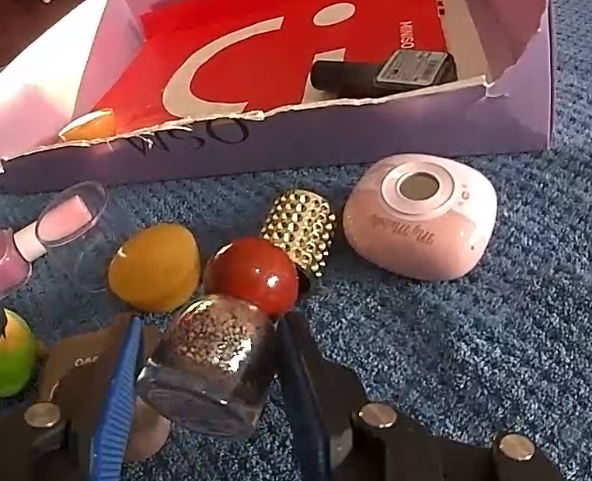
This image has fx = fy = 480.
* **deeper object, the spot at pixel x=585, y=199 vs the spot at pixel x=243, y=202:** The spot at pixel x=243, y=202
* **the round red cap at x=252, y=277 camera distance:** 12.6 cm
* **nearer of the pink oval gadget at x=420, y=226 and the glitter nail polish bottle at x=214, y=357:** The glitter nail polish bottle
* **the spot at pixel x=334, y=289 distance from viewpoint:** 16.5 cm
